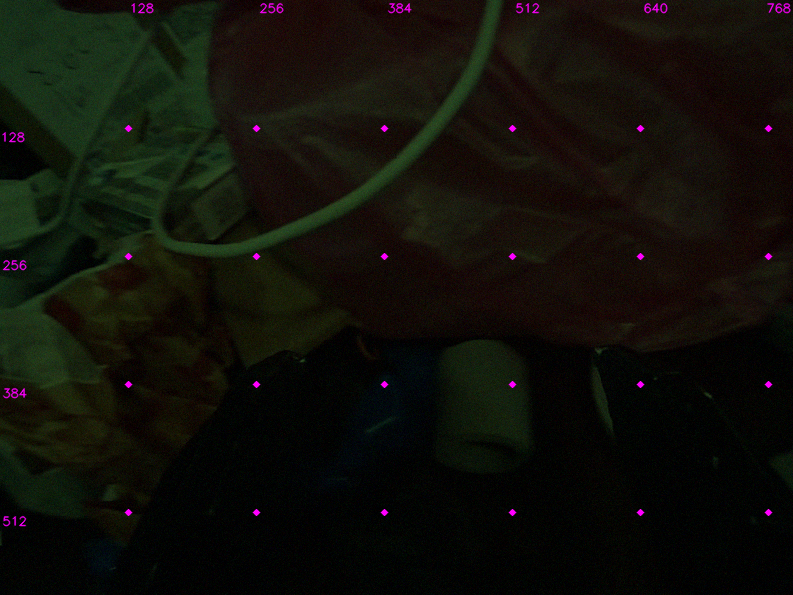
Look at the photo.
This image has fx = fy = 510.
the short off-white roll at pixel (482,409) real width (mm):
29
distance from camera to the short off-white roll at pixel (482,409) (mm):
158
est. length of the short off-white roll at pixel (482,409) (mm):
44
